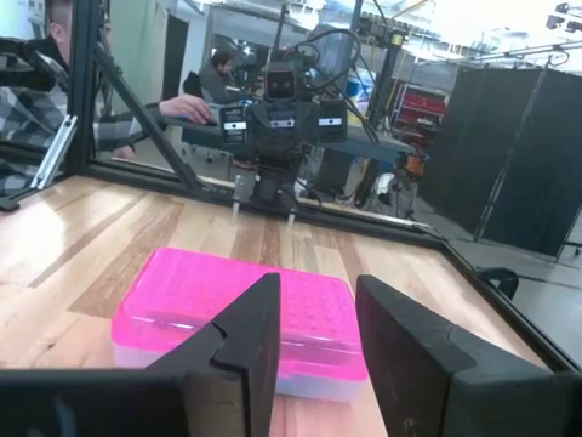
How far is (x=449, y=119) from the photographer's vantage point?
4442mm

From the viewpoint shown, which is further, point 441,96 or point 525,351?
point 441,96

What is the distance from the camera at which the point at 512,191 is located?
361.8 centimetres

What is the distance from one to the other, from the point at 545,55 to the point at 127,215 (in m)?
5.004

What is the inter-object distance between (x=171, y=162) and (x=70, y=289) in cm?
36.7

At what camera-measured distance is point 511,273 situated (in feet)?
2.157

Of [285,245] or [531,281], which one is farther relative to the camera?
[531,281]

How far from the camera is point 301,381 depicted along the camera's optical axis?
32.2 centimetres

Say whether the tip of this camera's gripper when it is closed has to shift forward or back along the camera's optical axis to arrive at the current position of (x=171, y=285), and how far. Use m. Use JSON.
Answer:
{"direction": "forward", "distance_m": 0.225}

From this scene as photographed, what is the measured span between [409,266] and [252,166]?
0.334 metres

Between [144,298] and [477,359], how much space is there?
28.8cm

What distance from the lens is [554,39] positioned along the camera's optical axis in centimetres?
419.8

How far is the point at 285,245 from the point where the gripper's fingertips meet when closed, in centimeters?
53.2

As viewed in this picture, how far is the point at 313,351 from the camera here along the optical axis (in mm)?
312

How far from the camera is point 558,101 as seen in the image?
133.60 inches

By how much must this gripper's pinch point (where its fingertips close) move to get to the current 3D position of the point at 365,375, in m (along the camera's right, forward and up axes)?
(0.052, 0.208, -0.107)

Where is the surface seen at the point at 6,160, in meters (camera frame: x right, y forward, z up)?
(-0.531, 0.719, 0.108)

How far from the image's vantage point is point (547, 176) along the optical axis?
3552 mm

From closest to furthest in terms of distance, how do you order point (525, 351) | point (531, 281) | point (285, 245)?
point (525, 351) → point (285, 245) → point (531, 281)

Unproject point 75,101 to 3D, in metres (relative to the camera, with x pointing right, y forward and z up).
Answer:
(-0.379, 0.683, 0.206)

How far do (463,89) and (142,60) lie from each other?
338.8cm

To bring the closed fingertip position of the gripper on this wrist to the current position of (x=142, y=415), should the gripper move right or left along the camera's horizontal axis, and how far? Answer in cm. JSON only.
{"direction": "left", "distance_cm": 2.2}

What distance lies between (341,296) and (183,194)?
45.5 centimetres

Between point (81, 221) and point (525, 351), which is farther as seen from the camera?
point (81, 221)

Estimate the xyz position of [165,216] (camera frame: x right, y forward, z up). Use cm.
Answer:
(-20.3, 63.5, 0.3)

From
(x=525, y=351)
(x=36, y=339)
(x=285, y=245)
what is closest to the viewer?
(x=36, y=339)

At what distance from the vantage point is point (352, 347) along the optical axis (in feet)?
1.036
